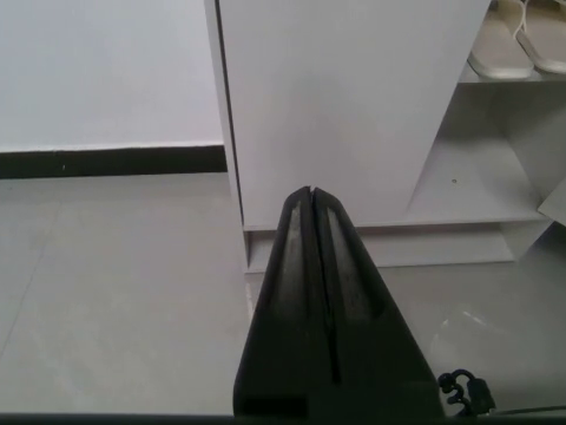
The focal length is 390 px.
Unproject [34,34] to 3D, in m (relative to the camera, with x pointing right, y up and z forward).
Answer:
(-0.436, 0.311, 0.660)

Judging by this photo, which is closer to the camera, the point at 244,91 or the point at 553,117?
the point at 244,91

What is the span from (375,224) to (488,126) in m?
0.362

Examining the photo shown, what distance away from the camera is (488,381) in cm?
61.8

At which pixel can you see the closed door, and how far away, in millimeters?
(341, 96), 448 millimeters

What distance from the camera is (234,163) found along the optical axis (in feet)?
1.667

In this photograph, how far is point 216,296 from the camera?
722mm

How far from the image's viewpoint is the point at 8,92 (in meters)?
0.737

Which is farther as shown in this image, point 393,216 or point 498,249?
point 498,249

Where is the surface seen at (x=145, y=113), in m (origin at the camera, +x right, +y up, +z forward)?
(-0.289, 0.205, 0.794)

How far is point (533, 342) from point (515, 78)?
18.65 inches

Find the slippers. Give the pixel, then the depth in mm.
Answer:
(528,34), 548 mm

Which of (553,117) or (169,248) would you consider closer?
(553,117)

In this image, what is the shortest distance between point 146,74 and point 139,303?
43.6 centimetres

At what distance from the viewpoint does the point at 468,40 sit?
15.88 inches

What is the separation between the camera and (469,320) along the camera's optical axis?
2.321ft

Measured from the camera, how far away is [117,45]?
26.95 inches

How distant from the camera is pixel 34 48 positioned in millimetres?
679

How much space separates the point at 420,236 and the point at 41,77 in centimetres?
80.4
